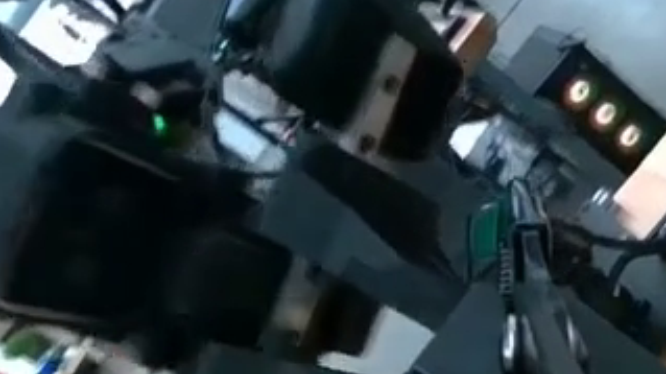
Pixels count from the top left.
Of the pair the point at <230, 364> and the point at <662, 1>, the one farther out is the point at <662, 1>.
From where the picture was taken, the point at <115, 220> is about 198mm away.
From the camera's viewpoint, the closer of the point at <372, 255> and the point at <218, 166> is the point at <372, 255>.
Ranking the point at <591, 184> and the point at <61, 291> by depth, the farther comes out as the point at <591, 184>.
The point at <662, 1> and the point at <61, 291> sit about 3100mm from each other.
